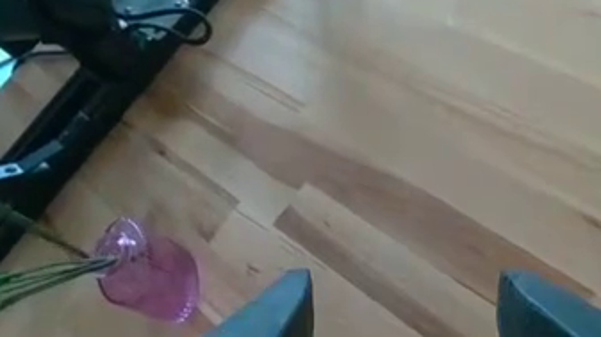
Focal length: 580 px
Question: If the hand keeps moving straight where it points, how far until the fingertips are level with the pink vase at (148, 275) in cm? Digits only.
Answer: 27.9

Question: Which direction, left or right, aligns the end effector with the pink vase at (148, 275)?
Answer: left

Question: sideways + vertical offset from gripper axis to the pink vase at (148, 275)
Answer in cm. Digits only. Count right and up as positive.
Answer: [-16.9, -14.8]

